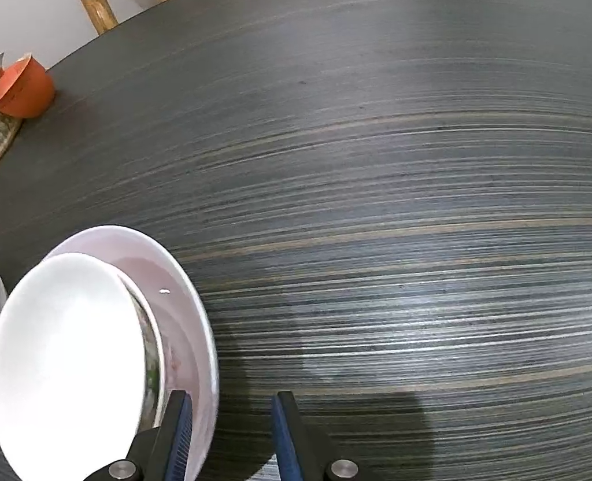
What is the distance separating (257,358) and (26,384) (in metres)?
0.124

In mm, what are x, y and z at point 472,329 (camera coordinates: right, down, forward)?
(87, 38, 155)

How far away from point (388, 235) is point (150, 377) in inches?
5.24

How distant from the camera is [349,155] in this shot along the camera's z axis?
0.208 metres

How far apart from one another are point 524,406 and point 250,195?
0.190m

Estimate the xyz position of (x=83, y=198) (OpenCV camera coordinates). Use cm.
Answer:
(-17.4, -4.3, 26.1)

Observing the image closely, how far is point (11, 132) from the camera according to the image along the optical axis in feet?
1.183

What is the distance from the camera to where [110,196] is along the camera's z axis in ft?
0.822

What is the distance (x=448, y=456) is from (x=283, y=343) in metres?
0.102

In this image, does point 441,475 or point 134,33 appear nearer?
point 441,475

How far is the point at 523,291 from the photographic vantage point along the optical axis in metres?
0.155

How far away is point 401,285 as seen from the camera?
0.172 m

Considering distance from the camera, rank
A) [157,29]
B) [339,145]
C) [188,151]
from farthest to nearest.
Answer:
[157,29]
[188,151]
[339,145]

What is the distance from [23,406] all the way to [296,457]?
14.7 cm

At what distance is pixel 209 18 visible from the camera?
0.318m

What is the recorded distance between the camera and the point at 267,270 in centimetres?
19.2

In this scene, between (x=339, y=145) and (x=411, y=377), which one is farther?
(x=339, y=145)

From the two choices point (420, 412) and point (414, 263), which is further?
point (414, 263)

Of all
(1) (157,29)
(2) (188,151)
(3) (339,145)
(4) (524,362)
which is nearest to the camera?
(4) (524,362)

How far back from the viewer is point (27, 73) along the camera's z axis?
0.306m

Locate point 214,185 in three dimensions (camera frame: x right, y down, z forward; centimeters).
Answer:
(-5.1, -3.6, 22.4)

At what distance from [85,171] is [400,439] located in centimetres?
31.0

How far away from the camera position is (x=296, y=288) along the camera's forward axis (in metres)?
0.184
